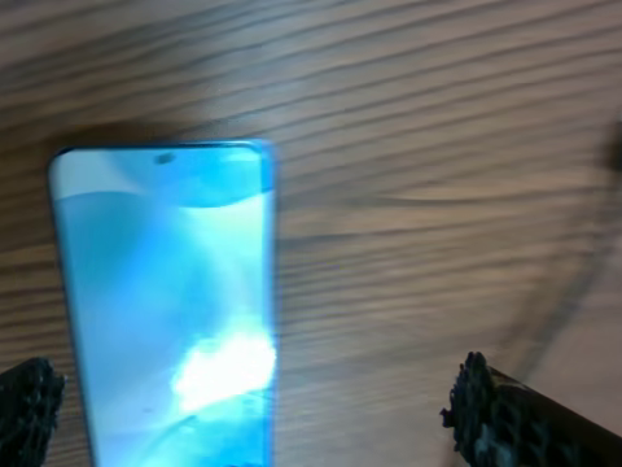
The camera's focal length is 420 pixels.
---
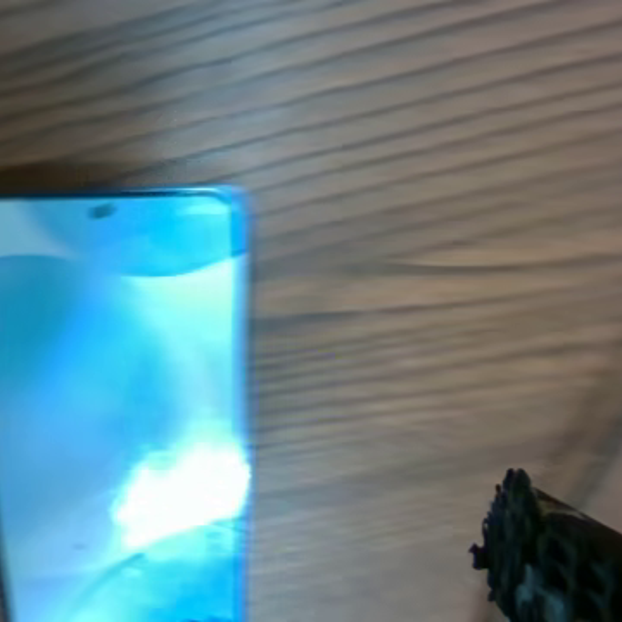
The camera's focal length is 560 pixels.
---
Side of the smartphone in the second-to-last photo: left.
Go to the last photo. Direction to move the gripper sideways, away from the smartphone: right.
